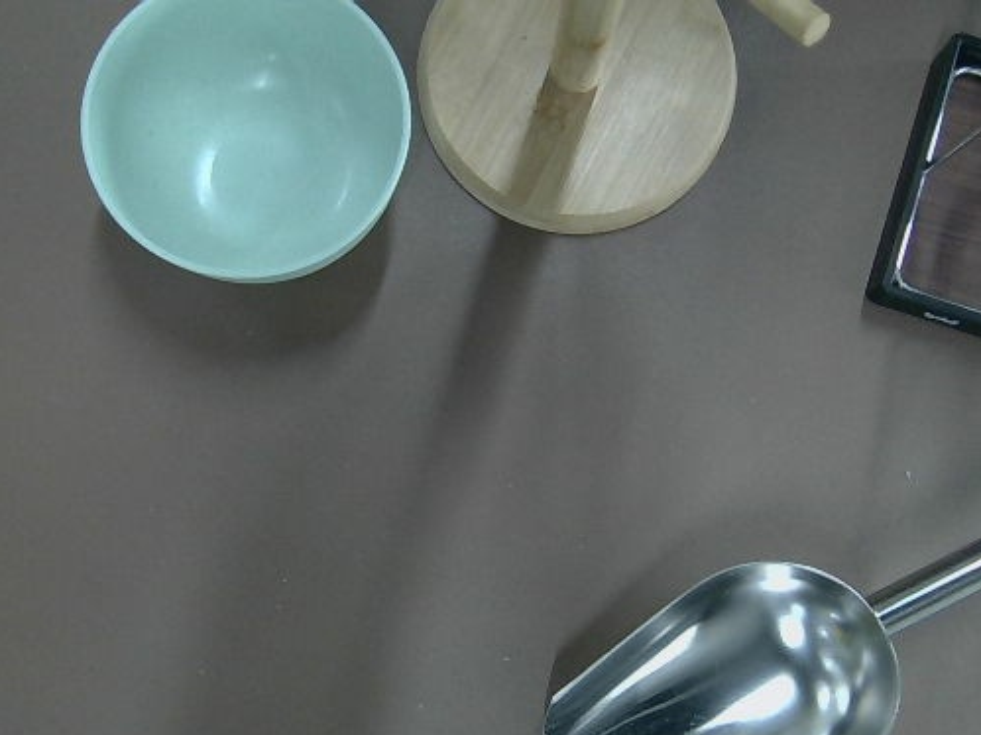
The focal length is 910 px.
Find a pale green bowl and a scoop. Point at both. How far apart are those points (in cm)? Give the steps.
Pale green bowl: at (248, 122), depth ~ 41.7 cm
Scoop: at (753, 692), depth ~ 38.4 cm
Offset in the image plane ~ 33.7 cm
Depth offset = 41.7 - 38.4 = 3.3 cm
Straight-line distance = sqrt(offset in the image plane**2 + depth offset**2) = sqrt(33.7**2 + 3.3**2) = 33.9 cm
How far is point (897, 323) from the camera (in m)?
0.426
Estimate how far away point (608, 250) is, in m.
0.427
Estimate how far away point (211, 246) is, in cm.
40.4
